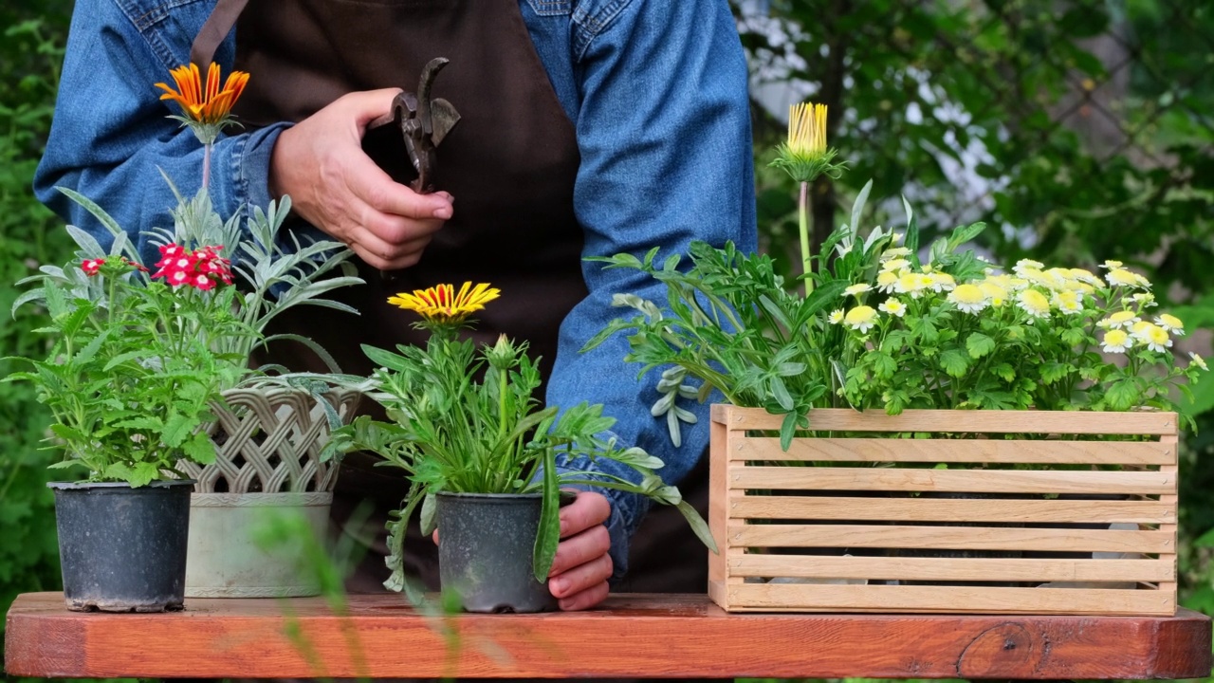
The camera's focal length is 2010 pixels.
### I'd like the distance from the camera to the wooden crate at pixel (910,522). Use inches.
55.4

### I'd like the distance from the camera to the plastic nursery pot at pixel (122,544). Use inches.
53.6

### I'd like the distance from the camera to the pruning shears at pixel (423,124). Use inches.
59.2

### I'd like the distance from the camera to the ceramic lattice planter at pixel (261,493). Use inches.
56.6

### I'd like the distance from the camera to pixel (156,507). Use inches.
53.8

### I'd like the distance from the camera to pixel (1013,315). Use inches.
55.8

